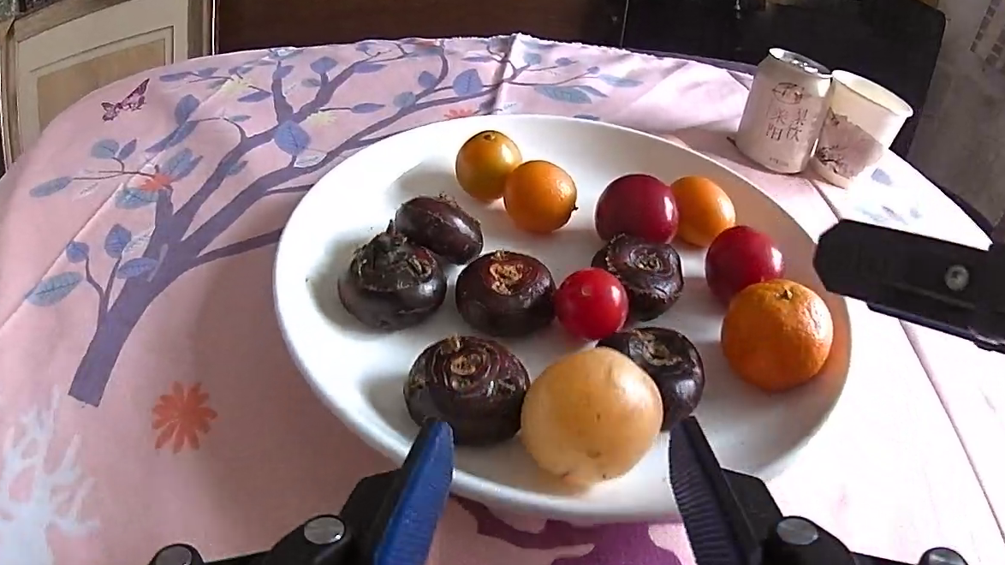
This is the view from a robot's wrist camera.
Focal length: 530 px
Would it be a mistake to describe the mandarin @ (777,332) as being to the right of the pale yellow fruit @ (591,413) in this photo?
no
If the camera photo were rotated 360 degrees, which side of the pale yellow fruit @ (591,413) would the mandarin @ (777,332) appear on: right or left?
right
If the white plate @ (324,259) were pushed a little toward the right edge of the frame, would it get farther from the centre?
no
